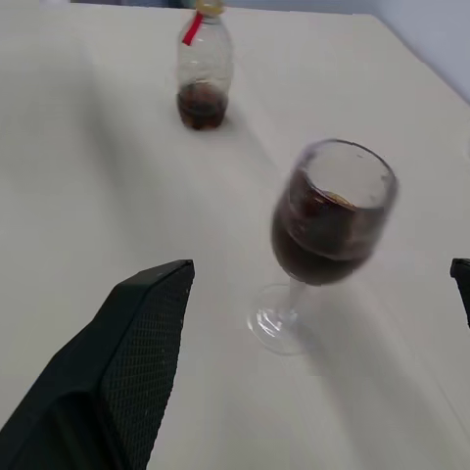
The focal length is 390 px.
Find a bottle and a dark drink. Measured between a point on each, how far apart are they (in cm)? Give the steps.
Bottle: pixel (206, 48), depth ≈ 41.5 cm
Dark drink: pixel (202, 103), depth ≈ 45.0 cm
Offset in the image plane ≈ 4.9 cm
Depth offset = 45.0 − 41.5 = 3.5 cm
Straight-line distance = √(offset in the image plane² + depth offset²) = √(4.9² + 3.5²) = 6.0 cm
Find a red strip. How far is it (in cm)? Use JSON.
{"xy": [188, 38], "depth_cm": 41.2}
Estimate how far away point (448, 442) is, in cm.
30.1
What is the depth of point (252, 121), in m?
0.510
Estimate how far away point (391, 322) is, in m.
0.361
